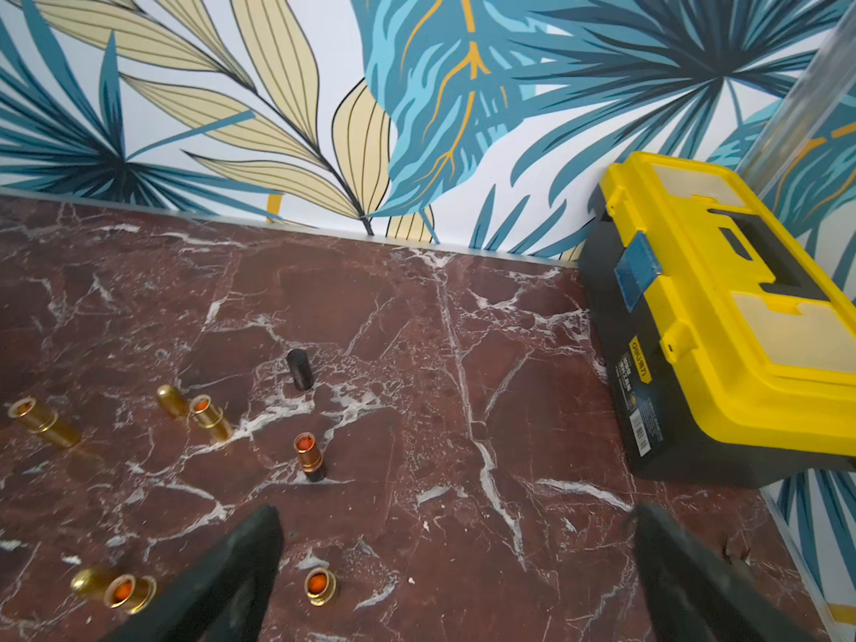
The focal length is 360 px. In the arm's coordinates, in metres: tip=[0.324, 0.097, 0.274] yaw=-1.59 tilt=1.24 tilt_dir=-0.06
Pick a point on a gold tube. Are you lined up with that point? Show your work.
Gold tube: at (128, 590)
Spot straight below the gripper: (412, 638)
Error right in the image ≈ -0.191 m
Error up in the image ≈ 0.014 m
Image right, in the arm's axes = (cos(yaw), sin(yaw)) = (cos(-1.59), sin(-1.59)) = (-0.019, -1.000)
Image up, in the arm's axes = (-sin(yaw), cos(yaw)) = (1.000, -0.019)
Move = error right × image right + error up × image up = -0.191 × (-0.019, -1.000) + 0.014 × (1.000, -0.019) = (0.018, 0.191) m
Goal = tip + move = (0.324, 0.097) + (0.018, 0.191) = (0.342, 0.288) m
Distance to move = √(0.018² + 0.191²) = 0.192 m
Lined up (within 0.02 m)? 0.192 ≥ 0.02, so no
